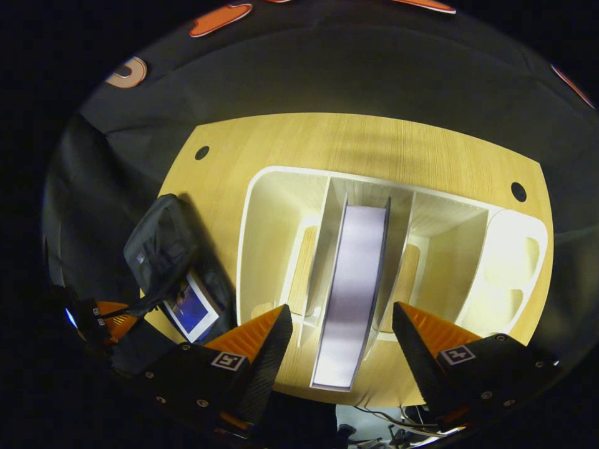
[INFO] nearest pick (pixel column 337, row 178, pixel column 286, row 280): pixel column 337, row 178
[INFO] the blue-covered book @ column 190, row 307 depth (millimeters): 352
[INFO] dist the pale wooden bench @ column 370, row 140 to the blue-covered book @ column 190, row 307 (millimeters): 548
